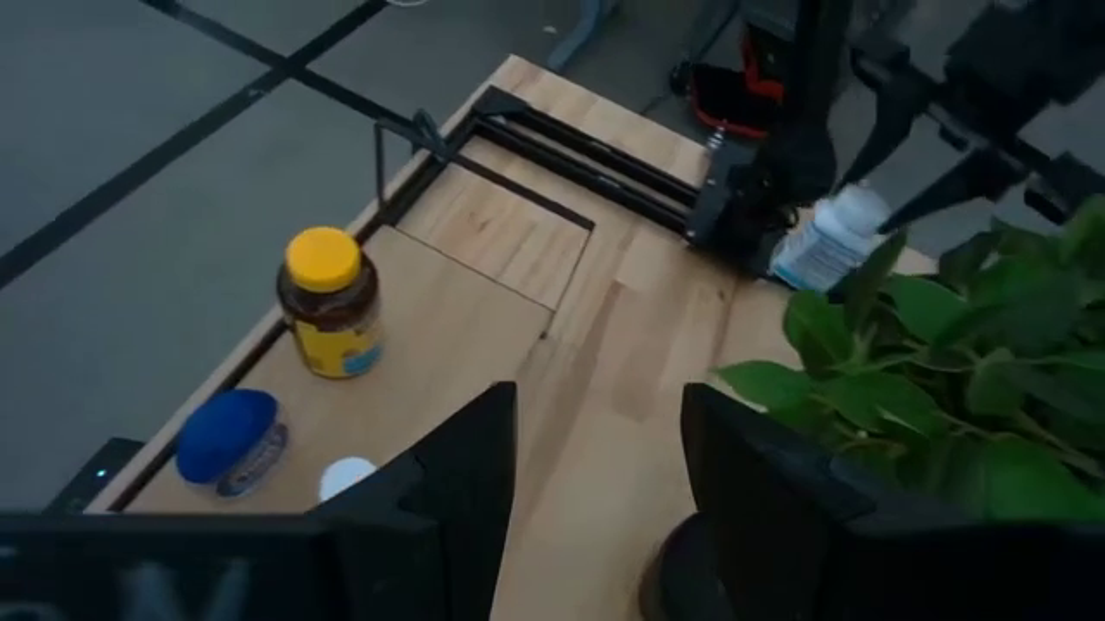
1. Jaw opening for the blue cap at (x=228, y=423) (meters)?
0.041 m
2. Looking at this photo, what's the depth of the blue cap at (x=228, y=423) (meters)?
0.355 m
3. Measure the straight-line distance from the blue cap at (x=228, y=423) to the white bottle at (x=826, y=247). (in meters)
0.433 m
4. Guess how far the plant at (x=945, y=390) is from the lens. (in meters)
0.190 m
